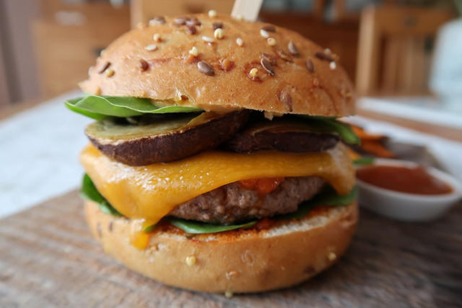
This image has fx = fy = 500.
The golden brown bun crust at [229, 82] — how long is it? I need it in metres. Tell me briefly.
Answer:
It's 0.095 metres long.
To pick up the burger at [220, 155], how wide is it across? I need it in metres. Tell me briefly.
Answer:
0.112 metres wide.
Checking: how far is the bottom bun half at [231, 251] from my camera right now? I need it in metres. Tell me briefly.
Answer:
0.190 metres, roughly.
